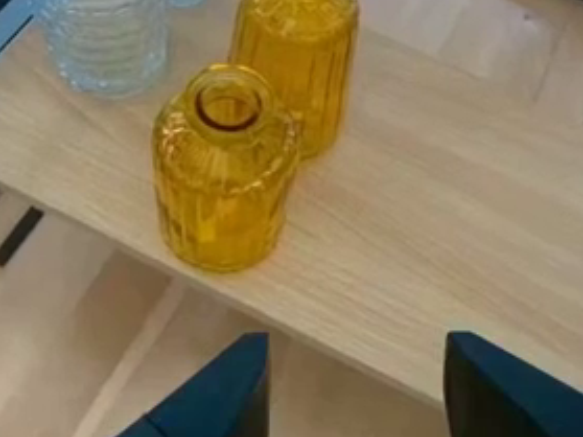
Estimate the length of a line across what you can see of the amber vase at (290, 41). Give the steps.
Real size: about 5.4 cm
Edges: (235, 33), (353, 51)
Size in pixels = sqrt((353 - 235)^2 + (51 - 33)^2) = 119 px
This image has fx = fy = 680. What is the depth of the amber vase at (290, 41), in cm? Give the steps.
Depth = focal length * real size / size in pixels = 680 * 5.4 / 119 = 30.9 cm
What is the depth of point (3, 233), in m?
0.480
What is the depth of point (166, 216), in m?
0.304
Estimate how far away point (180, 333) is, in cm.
46.5
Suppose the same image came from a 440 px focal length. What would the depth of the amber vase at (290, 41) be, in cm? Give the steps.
Depth = focal length * real size / size in pixels = 440 * 5.4 / 119 = 20.0 cm
